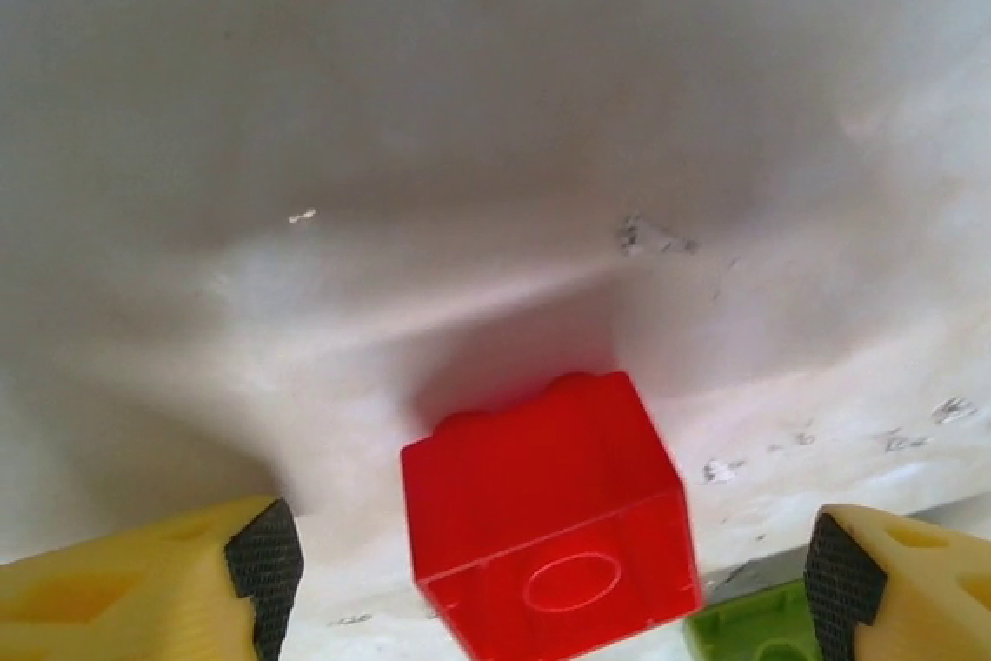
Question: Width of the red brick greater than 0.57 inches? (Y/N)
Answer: Y

